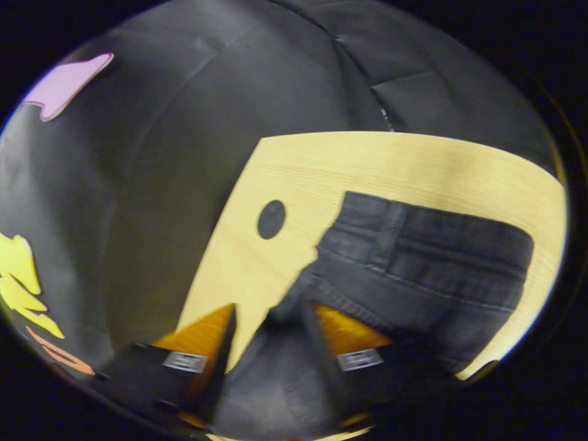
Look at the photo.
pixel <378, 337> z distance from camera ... 8cm
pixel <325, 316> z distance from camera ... 12cm
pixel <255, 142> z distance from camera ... 35cm
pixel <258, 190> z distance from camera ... 30cm
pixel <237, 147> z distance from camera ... 33cm
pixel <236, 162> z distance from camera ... 34cm
